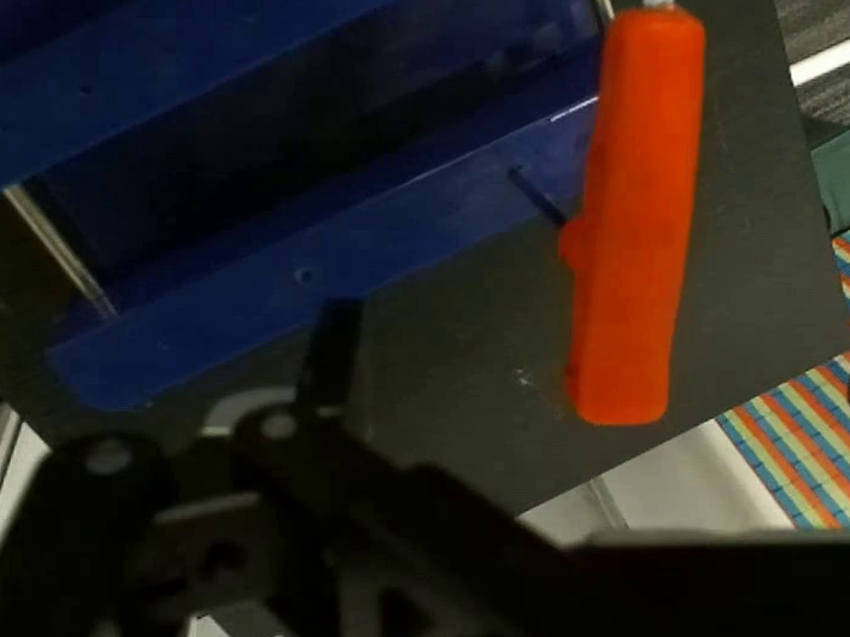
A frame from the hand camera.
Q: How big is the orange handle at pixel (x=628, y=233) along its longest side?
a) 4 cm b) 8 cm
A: b) 8 cm
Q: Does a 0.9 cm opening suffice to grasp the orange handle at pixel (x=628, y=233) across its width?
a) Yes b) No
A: b) No
